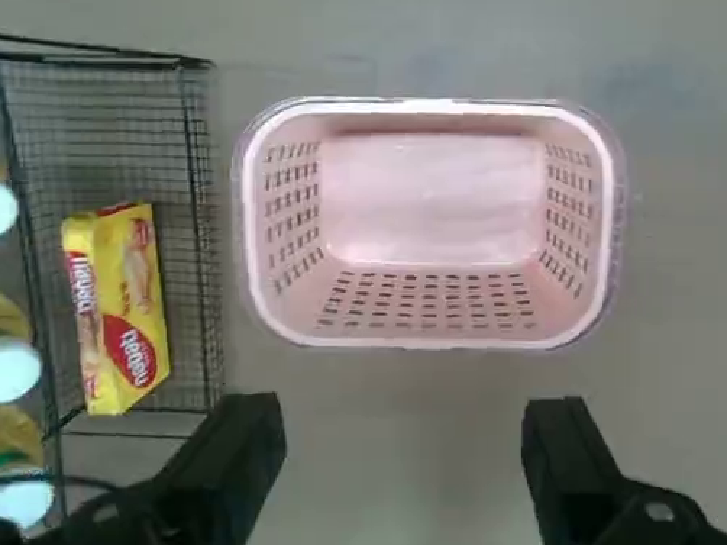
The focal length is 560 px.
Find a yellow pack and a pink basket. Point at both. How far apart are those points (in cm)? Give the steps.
Yellow pack: at (113, 308), depth ≈ 54.6 cm
Pink basket: at (433, 297), depth ≈ 54.8 cm
Gap in the image plane ≈ 31.4 cm
Depth gap = 54.8 - 54.6 = 0.2 cm
Distance = √(gap in the image plane² + depth gap²) = √(31.4² + 0.2²) = 31.4 cm
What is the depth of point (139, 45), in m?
0.570
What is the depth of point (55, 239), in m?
0.612
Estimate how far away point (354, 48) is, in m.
0.569
